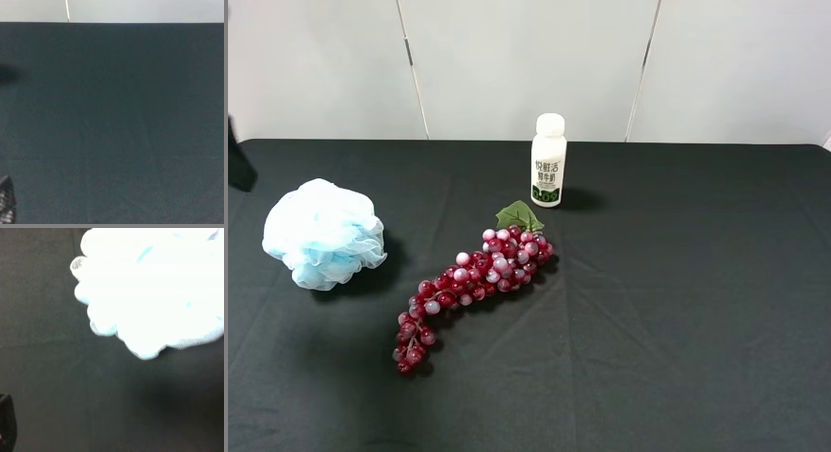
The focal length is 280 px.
What's the camera depth reading for the puff @ [160, 288] in centimetres? Round it.
=> 22
Report the depth value at the point at [95, 360]. Answer in centimetres. Round it.
=> 33
Where along the depth axis is the point at [172, 264], counting from the camera in centimetres? Round it.
=> 21
Guess how far the point at [153, 250] is from the lens. Answer in centimetres. Round it.
=> 21
Give me the depth of the point at [142, 309]. Answer in centimetres. Round it.
=> 23
Tell me the distance between the camera and the point at [184, 333]. Answer in centimetres. Round it.
=> 23
distance camera the point at [156, 311]
Answer in centimetres. Round it.
=> 22
Would the point at [208, 329] be more than 10 cm from the camera in this shot? Yes or no?
=> Yes
